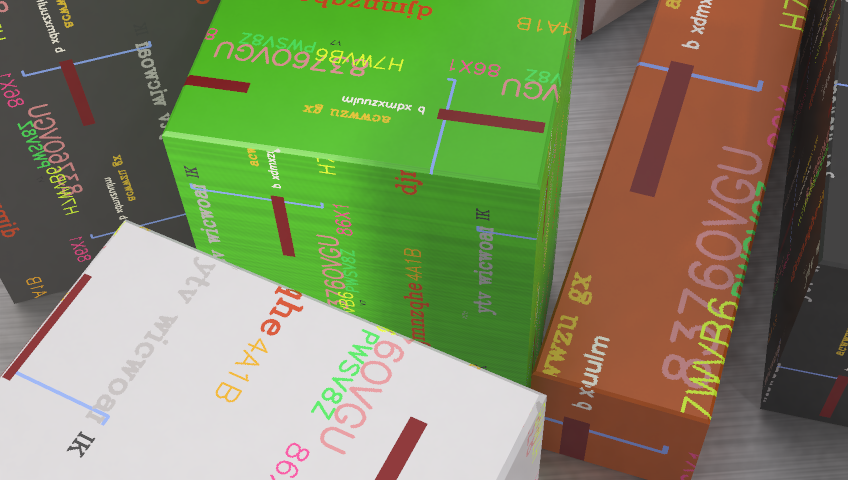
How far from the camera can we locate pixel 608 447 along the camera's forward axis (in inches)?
12.78

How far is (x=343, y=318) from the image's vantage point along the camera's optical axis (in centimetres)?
16.8

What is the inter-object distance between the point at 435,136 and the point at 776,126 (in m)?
0.147

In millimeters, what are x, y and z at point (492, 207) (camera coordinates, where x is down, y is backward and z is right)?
(-6, -244, 14)

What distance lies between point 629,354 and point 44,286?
177 mm

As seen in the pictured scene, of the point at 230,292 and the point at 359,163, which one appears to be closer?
the point at 230,292

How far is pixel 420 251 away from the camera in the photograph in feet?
0.859

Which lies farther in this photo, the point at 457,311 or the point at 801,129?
the point at 801,129

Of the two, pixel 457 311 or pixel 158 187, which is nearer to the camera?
pixel 457 311

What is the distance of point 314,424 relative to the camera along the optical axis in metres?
0.158

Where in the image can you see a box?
[387,160]

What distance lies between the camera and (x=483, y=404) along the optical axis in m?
0.159

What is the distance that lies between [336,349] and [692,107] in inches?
8.63

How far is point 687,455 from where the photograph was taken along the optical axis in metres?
0.314

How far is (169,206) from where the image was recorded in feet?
1.175

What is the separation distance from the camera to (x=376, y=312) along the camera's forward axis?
11.24 inches

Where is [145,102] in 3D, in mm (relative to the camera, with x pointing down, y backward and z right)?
(-36, -323, -73)

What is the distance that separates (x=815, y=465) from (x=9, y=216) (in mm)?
232
